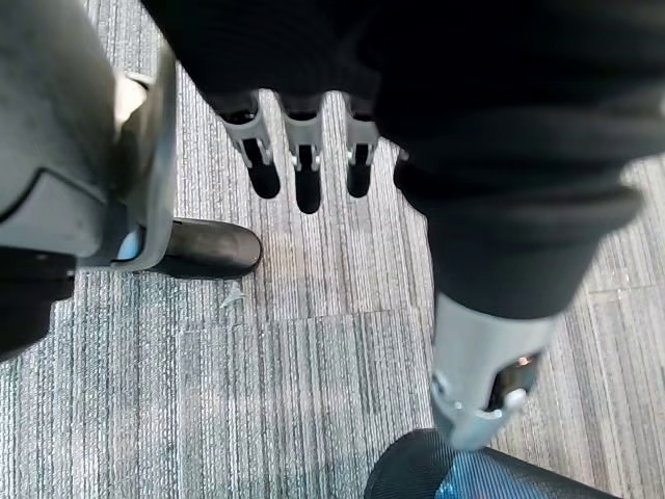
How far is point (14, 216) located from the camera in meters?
0.10

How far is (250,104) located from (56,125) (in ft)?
0.21

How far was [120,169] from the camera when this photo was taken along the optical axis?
0.469 ft

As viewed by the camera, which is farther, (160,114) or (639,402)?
(639,402)

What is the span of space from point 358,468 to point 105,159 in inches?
16.41

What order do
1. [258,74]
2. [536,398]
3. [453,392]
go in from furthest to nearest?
[536,398], [453,392], [258,74]

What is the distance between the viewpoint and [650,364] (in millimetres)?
531

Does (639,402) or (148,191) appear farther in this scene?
(639,402)

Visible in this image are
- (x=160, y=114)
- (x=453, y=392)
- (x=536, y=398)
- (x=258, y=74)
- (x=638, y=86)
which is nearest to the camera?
(x=638, y=86)

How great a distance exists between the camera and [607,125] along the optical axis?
0.124 feet

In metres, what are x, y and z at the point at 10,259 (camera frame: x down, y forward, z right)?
(0.000, 0.100, -0.108)

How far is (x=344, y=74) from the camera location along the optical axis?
61 millimetres

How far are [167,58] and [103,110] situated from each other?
0.04 meters

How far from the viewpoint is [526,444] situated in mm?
438

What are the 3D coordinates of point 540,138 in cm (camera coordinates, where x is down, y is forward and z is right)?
(-1.5, 3.9, 2.5)

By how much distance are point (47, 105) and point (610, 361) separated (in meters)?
0.70

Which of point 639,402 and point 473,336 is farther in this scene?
point 639,402

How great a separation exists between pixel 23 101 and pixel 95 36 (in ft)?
0.19

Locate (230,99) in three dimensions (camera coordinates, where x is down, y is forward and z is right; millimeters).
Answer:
(-45, 88, -32)

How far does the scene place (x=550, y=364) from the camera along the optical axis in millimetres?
474

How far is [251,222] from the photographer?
0.43m

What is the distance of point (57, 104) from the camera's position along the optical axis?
102mm

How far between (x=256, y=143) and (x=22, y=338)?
0.356 ft
